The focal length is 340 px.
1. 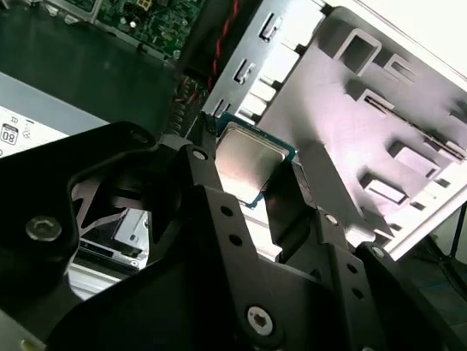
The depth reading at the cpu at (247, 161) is 15 cm.
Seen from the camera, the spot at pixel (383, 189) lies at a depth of 40 cm.
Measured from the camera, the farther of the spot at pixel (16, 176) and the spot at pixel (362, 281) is the spot at pixel (362, 281).
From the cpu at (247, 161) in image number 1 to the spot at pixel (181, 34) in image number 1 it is 19 cm.
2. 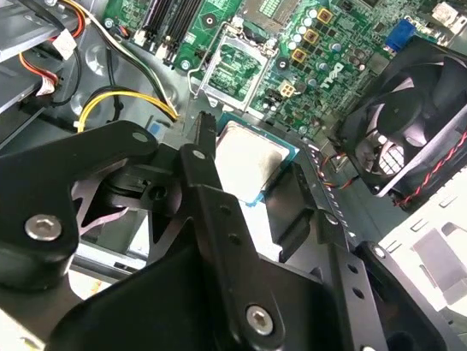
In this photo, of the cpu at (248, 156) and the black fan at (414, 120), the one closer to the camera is the cpu.
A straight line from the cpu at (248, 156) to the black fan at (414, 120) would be 13 cm long.
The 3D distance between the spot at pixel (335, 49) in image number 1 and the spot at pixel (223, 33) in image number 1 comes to 17 cm.
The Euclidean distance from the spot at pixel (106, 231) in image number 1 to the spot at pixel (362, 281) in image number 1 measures 17 cm.
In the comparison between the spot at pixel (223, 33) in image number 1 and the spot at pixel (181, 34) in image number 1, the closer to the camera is the spot at pixel (223, 33) in image number 1.
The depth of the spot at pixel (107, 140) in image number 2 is 10 cm.
